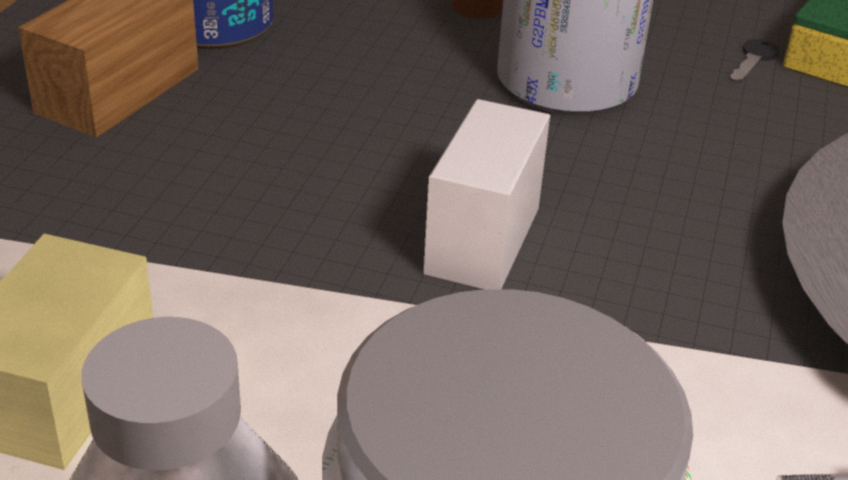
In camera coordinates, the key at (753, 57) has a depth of 666 mm.
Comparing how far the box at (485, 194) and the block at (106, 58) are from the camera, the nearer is the box.
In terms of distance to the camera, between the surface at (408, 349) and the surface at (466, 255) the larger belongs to the surface at (466, 255).
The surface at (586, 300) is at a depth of 498 mm.
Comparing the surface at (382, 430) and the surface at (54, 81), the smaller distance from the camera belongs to the surface at (382, 430).
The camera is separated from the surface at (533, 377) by 244 mm.
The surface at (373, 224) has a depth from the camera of 533 mm.
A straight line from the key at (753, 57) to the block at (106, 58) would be 345 mm long.
